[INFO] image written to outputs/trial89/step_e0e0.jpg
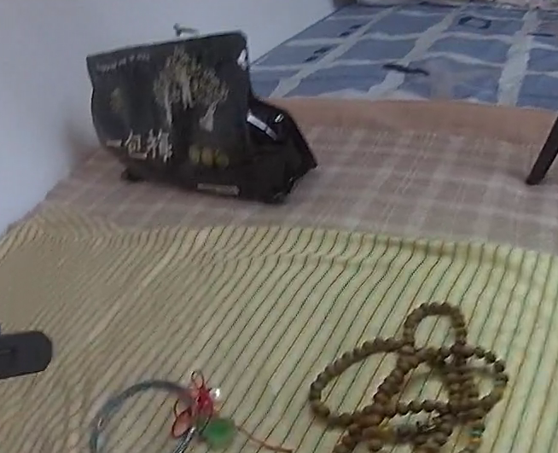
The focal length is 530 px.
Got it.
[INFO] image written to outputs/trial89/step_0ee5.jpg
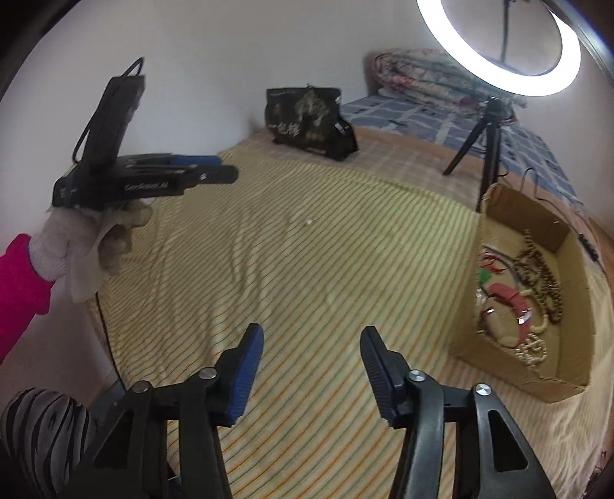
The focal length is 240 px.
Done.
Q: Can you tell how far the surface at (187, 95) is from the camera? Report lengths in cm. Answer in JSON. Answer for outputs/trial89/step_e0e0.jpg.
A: {"result_cm": 44.7}
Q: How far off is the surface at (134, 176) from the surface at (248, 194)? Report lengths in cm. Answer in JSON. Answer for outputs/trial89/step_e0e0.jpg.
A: {"result_cm": 17.2}
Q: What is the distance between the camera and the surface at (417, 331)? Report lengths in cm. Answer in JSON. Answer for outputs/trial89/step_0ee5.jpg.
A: {"result_cm": 20.7}
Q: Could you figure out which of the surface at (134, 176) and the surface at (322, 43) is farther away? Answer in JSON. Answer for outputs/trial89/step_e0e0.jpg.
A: {"result": "surface at (322, 43)"}
